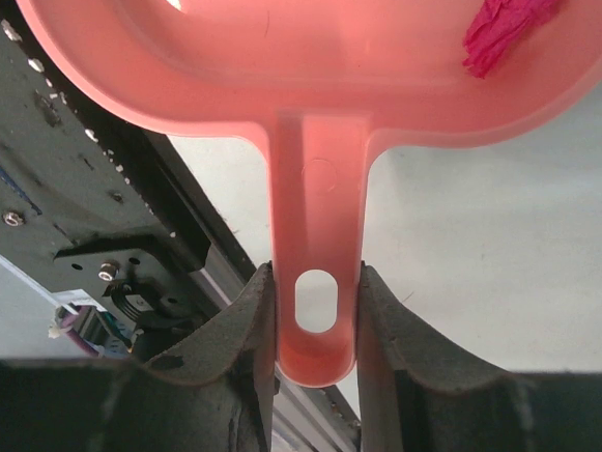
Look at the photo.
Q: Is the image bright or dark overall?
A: Fairly bright
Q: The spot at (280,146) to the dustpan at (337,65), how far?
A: About 1.7 inches
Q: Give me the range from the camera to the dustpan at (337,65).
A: About 5.6 inches
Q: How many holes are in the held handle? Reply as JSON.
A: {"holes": 1}
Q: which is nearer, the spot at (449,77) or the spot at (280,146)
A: The spot at (280,146)
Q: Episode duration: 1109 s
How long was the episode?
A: The episode lasted 1109 s.
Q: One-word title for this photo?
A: Gripping
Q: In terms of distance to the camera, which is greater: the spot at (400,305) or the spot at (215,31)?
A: The spot at (215,31)
